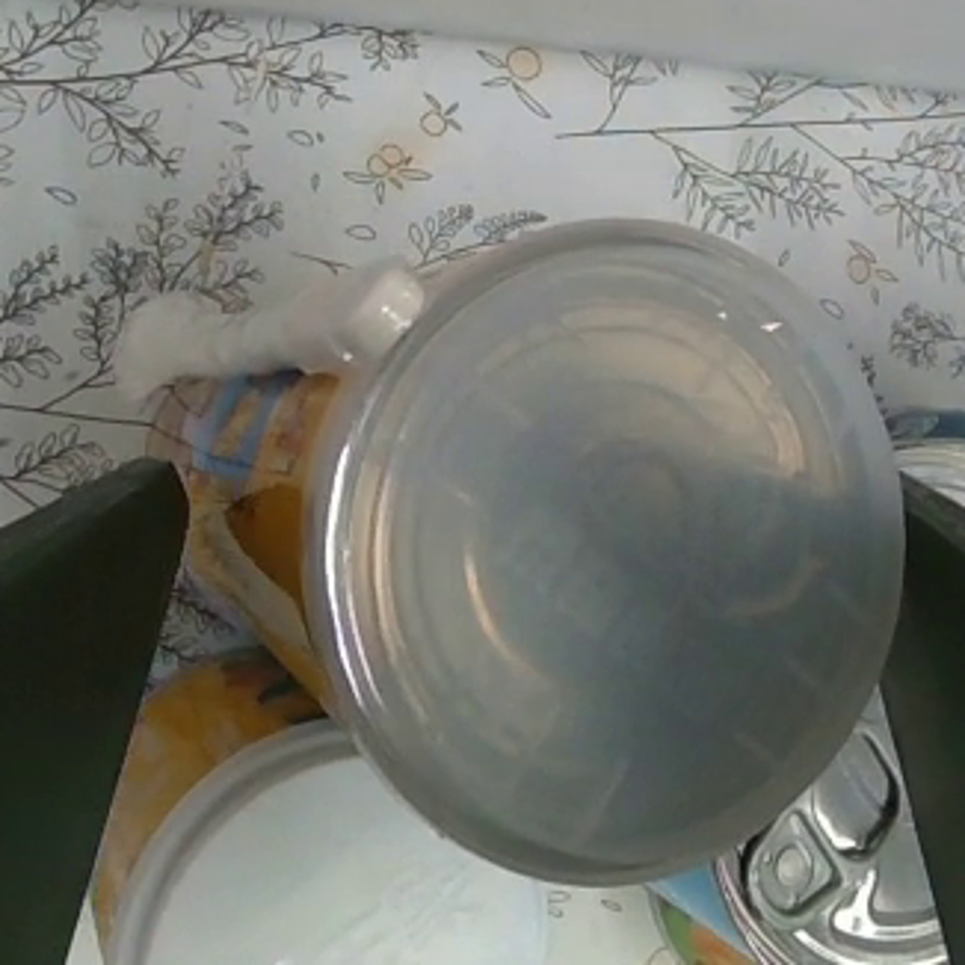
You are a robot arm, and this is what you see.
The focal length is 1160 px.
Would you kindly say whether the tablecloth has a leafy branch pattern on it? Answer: Yes, the tablecloth has a leafy branch pattern.
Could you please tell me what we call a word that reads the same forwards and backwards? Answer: A palindrome
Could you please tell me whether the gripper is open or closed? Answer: The gripper is open.
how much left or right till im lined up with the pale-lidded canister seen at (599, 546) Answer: right: 1.0 centimeters
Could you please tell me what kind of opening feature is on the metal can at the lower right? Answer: A pull tab
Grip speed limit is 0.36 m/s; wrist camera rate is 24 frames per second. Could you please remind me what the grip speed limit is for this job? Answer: 0.36 m/s
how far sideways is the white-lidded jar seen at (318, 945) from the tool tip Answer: left: 2.7 centimeters
